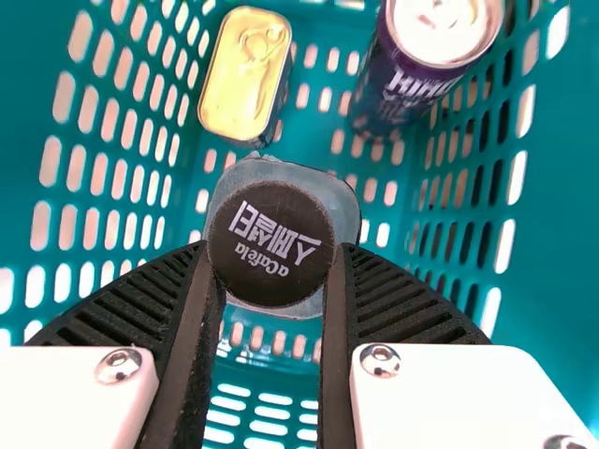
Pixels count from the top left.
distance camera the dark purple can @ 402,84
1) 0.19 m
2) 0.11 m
1
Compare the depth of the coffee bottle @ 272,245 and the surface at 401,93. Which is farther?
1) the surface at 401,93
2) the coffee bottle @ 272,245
1
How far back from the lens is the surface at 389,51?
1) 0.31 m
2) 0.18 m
2
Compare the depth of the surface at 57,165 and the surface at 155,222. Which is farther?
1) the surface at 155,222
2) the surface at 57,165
1
